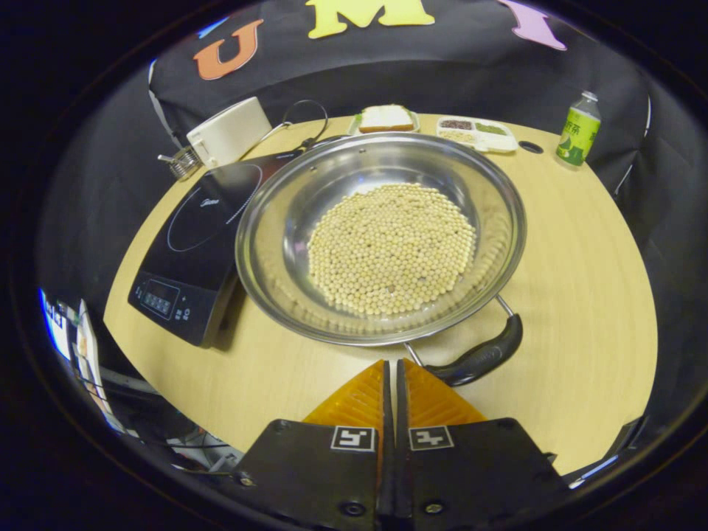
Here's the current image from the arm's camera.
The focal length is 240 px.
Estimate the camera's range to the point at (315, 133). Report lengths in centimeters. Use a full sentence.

From the lens, the point at (315, 133) is about 50.8 centimeters away.

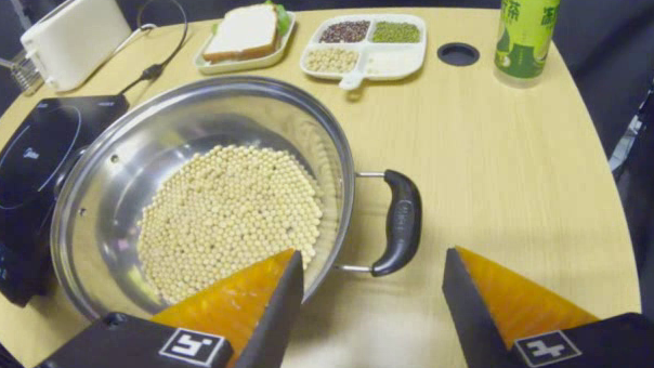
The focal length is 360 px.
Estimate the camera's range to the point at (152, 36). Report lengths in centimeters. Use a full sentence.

From the lens, the point at (152, 36) is about 61.6 centimeters away.

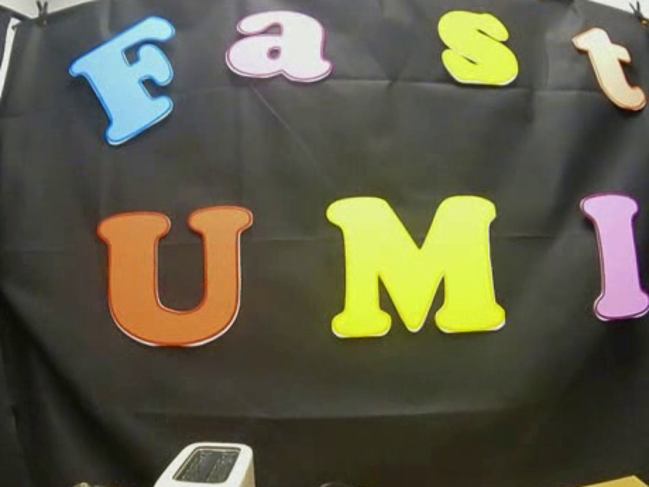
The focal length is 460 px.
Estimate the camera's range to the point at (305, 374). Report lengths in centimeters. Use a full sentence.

From the lens, the point at (305, 374) is about 83.2 centimeters away.

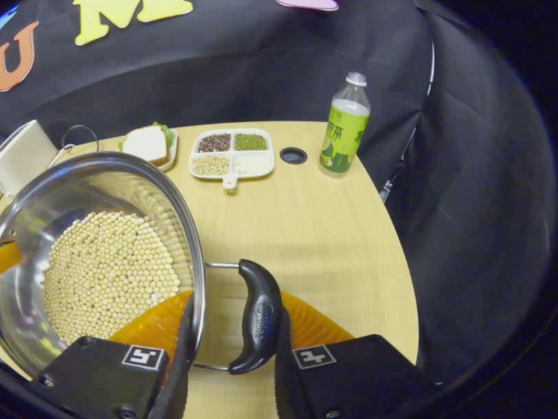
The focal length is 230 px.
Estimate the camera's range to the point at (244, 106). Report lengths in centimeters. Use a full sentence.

From the lens, the point at (244, 106) is about 58.0 centimeters away.

